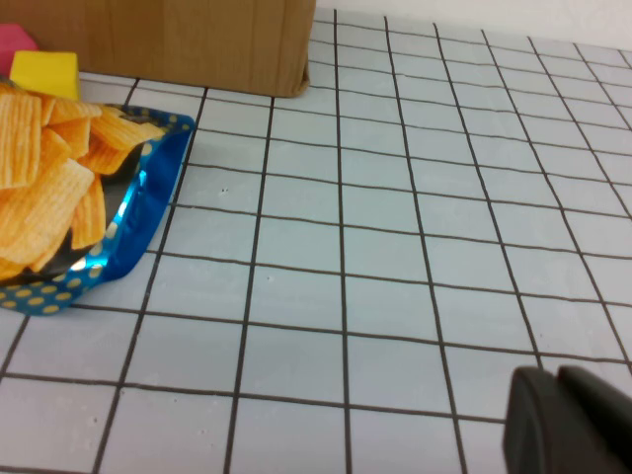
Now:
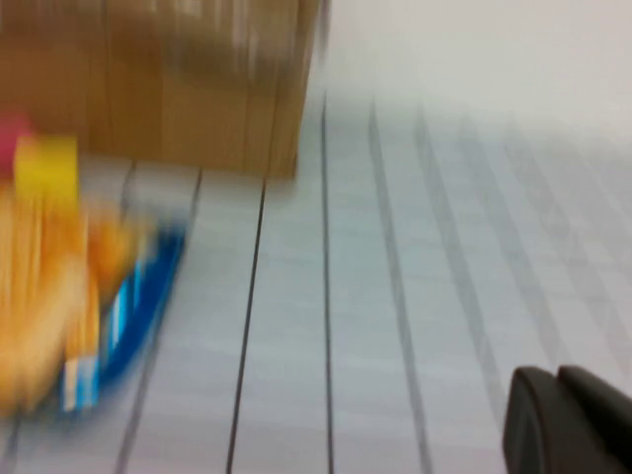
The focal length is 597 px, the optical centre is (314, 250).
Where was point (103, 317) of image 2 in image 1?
[108, 209]
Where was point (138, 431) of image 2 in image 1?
[150, 324]
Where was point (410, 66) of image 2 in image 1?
out of view
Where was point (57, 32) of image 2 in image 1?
out of view
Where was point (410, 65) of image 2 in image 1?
out of view
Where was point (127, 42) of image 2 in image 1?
out of view
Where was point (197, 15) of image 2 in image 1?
out of view
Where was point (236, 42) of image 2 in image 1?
out of view
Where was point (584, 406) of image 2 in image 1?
on the gripper
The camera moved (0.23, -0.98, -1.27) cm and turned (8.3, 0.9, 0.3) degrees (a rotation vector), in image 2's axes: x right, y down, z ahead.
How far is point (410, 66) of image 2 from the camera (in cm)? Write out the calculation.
In image 1: out of view, so can't triangulate
Depth ≈ 57.7 cm
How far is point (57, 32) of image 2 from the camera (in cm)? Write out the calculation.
In image 1: out of view, so can't triangulate
Depth ≈ 36.8 cm
